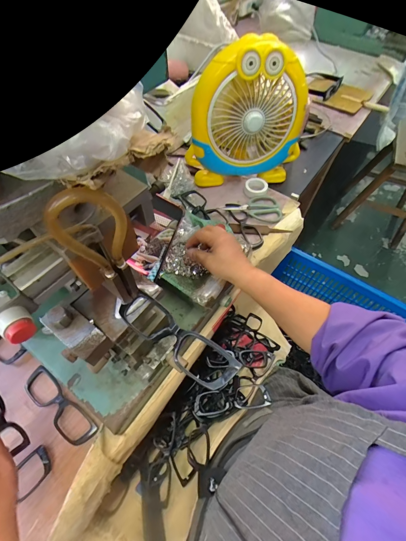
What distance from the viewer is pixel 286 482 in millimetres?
212

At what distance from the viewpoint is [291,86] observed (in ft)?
1.630

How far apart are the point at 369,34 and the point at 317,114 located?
2.166 ft

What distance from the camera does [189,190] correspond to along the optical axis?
63.2cm

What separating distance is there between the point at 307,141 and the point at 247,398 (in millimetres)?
704

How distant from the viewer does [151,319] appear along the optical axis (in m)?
0.343

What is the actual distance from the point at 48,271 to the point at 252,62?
491 mm

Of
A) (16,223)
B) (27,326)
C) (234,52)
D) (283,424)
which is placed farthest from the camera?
(234,52)

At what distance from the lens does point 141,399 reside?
0.374 metres

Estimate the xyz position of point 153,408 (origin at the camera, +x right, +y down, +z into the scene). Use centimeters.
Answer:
(-7.6, 21.3, 40.5)

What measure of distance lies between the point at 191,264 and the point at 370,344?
0.286 m

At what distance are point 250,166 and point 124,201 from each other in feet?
1.593

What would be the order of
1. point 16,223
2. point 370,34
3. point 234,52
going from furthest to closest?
point 370,34 → point 234,52 → point 16,223

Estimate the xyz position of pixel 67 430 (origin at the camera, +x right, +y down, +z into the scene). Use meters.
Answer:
(-0.197, 0.234, 0.384)

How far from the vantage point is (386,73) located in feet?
3.188

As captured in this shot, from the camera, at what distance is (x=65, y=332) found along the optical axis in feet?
0.874

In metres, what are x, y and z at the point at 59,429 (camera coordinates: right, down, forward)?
(-0.208, 0.231, 0.381)

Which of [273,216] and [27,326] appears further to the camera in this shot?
[273,216]

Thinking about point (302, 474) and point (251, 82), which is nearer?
point (302, 474)

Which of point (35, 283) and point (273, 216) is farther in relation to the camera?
point (273, 216)

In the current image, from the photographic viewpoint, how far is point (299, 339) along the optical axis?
1.307 ft

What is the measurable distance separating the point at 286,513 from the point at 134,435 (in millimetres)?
259

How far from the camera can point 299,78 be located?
20.16 inches
